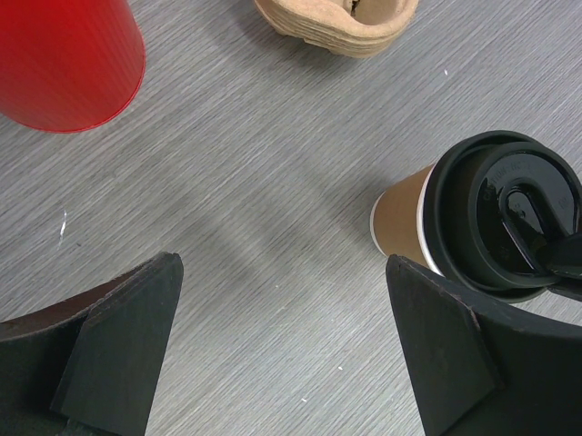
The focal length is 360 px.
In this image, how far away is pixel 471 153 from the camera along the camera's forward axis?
0.18 meters

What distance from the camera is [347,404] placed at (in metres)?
0.26

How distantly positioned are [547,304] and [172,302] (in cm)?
31.5

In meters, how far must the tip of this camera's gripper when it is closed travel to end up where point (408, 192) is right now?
0.09

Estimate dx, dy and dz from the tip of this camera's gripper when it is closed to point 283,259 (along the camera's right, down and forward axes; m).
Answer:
(-0.003, 0.010, 0.109)

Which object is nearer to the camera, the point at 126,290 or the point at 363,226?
the point at 126,290

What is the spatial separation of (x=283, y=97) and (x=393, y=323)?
7.49 inches

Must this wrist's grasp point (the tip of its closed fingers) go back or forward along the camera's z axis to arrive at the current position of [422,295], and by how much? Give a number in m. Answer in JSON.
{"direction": "back", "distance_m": 0.036}

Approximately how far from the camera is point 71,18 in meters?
0.15

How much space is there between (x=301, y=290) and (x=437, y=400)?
0.532ft

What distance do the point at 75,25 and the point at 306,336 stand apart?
0.738ft

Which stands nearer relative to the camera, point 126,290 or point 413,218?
point 126,290

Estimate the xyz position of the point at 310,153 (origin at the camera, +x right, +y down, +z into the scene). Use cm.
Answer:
(1.4, -5.0, 26.6)

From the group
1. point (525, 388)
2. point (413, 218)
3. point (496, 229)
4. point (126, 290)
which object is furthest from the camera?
point (413, 218)

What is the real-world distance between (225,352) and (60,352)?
18.9 cm

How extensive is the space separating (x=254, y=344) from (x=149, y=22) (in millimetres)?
237

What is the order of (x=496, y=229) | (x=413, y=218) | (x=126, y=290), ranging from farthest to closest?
1. (x=413, y=218)
2. (x=496, y=229)
3. (x=126, y=290)

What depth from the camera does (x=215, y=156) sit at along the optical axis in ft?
0.82

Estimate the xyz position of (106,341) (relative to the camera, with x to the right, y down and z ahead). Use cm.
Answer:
(-4.6, 3.1, 8.9)

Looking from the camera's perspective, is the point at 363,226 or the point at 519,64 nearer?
the point at 363,226

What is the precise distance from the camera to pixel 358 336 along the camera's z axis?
0.27 metres

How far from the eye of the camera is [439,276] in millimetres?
116

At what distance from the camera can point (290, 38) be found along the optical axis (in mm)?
266

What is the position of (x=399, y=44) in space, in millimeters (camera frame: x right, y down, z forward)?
(86, -141, 284)

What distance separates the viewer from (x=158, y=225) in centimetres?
24.2

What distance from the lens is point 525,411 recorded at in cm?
6.7

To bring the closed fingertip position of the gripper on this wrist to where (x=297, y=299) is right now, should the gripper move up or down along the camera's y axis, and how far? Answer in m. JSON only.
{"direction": "down", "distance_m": 0.039}
